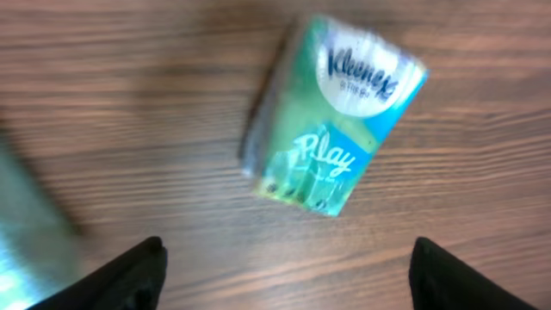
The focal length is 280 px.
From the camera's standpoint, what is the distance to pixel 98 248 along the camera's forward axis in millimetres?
162

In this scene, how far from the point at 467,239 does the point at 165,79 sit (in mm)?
211

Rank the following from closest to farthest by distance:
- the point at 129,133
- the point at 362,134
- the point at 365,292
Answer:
the point at 362,134
the point at 129,133
the point at 365,292

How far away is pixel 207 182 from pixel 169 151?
1.01 inches

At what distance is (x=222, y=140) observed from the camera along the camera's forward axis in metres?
0.136

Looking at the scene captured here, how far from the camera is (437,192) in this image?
165mm

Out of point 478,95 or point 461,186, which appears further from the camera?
point 461,186

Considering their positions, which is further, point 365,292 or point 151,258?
point 365,292

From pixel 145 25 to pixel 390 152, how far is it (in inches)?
5.08

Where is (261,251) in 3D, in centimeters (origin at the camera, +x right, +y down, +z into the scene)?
(-1.0, 6.0, 17.5)

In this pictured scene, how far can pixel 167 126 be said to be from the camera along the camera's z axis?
0.427 feet

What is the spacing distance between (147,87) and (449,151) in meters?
0.156

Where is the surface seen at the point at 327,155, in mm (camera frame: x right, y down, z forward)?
(20, 0, 110)

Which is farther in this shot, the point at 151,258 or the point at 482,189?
the point at 482,189

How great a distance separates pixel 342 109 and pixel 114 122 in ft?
0.332

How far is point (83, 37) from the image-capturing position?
0.358ft

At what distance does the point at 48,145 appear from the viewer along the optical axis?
0.424ft

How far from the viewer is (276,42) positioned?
0.117m

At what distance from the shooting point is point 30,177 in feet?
0.427

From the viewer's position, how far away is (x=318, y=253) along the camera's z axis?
18.1 cm

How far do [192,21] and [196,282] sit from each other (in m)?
0.156

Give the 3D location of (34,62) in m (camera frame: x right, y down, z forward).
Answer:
(-0.098, -0.038, 0.112)

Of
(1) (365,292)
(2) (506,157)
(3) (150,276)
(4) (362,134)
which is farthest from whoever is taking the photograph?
(1) (365,292)
